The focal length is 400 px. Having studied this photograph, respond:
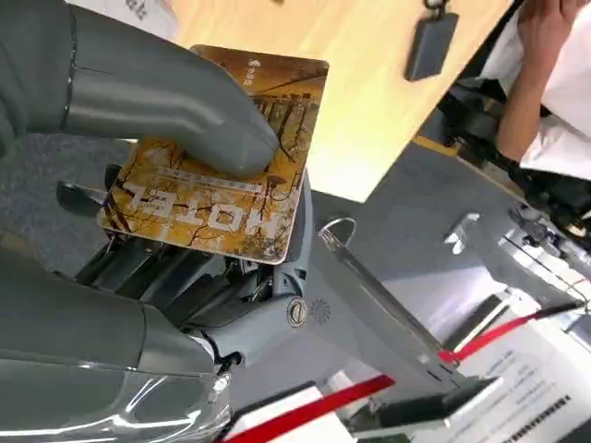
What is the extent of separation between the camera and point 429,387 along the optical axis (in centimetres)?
118.0

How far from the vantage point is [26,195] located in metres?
1.052

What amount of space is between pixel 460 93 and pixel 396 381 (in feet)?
2.781

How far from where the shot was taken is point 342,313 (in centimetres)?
138.8

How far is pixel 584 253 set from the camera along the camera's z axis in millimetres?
1590

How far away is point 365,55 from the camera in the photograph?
1.401 feet

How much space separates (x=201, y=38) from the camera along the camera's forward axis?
0.308m

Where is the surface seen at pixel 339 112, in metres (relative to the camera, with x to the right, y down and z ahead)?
(0.049, -0.124, 0.459)

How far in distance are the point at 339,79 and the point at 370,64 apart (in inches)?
1.72

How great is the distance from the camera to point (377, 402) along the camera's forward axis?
1272 mm

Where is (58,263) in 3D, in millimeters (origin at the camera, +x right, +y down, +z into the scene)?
(-774, 137, 1251)

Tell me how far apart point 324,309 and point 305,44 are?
1.174 m

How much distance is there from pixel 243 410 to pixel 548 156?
9.775 ft

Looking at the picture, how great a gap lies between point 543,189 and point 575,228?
0.654ft

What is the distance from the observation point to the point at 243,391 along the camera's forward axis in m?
2.949

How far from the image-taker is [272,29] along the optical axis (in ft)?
1.114

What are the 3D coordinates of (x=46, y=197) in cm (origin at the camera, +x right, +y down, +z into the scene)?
(-71.0, -7.0, 109.0)

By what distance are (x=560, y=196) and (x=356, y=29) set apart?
1.648 metres
